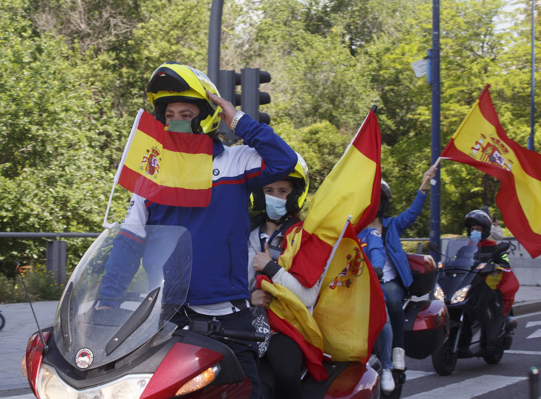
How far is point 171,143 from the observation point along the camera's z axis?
2787 mm

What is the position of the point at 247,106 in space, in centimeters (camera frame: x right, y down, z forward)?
(-24, -99, 697)

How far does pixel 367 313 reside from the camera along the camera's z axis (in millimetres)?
3305

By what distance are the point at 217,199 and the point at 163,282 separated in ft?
1.57

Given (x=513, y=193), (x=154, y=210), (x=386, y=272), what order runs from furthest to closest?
(x=513, y=193), (x=386, y=272), (x=154, y=210)

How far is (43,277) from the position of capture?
10022mm

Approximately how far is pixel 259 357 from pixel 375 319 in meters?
0.64

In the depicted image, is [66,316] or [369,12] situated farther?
[369,12]

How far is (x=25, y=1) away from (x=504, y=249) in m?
20.6

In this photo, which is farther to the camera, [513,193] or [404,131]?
[404,131]

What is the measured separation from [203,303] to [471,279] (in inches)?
200

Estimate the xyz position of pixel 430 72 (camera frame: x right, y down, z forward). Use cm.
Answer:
(259, -206, 1053)

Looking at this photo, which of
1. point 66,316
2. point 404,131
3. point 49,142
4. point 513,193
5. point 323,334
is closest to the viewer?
point 66,316

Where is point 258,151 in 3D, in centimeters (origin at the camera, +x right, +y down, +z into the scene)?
(-5, -20, 272)

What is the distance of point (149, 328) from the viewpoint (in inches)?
87.8

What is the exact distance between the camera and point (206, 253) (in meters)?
2.56

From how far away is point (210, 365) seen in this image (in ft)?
7.17

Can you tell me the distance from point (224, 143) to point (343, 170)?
13.7 feet

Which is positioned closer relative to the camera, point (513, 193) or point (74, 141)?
point (513, 193)

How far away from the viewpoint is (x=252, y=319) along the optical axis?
2.72 m

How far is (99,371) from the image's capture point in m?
2.12

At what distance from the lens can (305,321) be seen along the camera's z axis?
10.3 feet

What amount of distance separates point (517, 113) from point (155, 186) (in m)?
25.5
